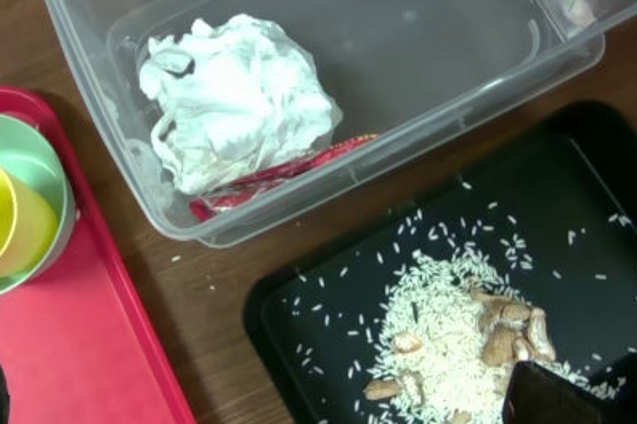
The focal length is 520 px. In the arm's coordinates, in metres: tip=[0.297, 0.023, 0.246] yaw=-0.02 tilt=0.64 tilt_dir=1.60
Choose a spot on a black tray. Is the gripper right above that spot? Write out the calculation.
Black tray: at (575, 174)
Going straight down, the gripper lands at: (269, 327)
Gap right in the image ≈ 0.208 m
Gap up in the image ≈ 0.102 m
Image right, in the arm's axes = (cos(yaw), sin(yaw)) = (cos(-0.02), sin(-0.02)) = (1.000, -0.020)
Image up, in the arm's axes = (-sin(yaw), cos(yaw)) = (0.020, 1.000)
Move = gap right × image right + gap up × image up = 0.208 × (1.000, -0.020) + 0.102 × (0.020, 1.000) = (0.210, 0.098) m
New position = tip + move = (0.297, 0.023) + (0.210, 0.098) = (0.507, 0.121) m
Length of the move = √(0.210² + 0.098²) = 0.232 m
Lined up (within 0.02 m)? 0.232 ≥ 0.02, so no
